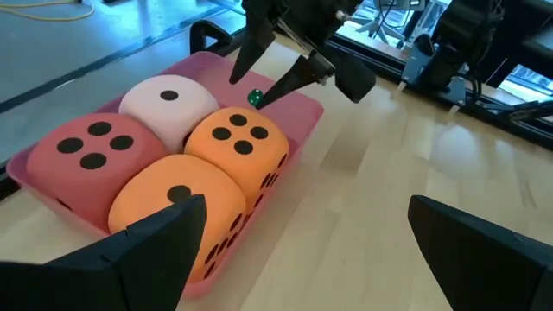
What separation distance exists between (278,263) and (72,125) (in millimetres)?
216

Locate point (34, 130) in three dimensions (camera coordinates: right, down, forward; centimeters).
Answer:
(-101.2, -11.3, 114.4)

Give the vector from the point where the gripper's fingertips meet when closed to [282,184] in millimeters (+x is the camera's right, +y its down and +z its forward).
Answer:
(-5, 14, 240)

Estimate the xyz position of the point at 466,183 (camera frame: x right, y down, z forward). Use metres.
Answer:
(0.294, 0.040, 0.435)

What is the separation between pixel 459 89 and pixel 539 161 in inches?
7.89

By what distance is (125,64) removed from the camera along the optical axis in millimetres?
1567

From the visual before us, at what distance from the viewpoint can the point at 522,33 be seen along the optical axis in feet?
2.653

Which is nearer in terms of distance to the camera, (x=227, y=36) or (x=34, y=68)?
(x=227, y=36)

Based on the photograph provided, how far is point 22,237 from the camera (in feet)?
0.774

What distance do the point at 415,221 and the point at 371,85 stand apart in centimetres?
18.7

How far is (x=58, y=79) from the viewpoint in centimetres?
136.9

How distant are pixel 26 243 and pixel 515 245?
321mm

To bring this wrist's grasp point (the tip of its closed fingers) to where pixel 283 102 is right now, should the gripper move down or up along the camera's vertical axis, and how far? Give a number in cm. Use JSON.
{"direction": "up", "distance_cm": 9.1}

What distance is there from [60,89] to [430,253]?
1699mm

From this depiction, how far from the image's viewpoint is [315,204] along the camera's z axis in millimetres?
341

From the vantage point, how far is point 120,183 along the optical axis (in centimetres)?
20.3

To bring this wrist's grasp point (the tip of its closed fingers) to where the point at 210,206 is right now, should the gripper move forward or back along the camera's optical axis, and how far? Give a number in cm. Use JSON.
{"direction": "forward", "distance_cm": 9.8}

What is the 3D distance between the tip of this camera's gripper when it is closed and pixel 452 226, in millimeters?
50

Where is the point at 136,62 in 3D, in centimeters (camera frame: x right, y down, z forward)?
(-81.8, -54.7, 159.3)

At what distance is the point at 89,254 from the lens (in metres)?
0.062

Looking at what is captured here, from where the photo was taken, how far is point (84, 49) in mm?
1572

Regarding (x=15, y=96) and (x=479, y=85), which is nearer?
(x=479, y=85)

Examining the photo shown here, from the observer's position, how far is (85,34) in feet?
5.467

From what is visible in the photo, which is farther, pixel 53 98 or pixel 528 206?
pixel 53 98

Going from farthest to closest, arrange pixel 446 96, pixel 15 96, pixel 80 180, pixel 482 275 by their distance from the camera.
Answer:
1. pixel 15 96
2. pixel 446 96
3. pixel 80 180
4. pixel 482 275

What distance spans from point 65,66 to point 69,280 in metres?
1.827

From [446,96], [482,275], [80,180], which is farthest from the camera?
[446,96]
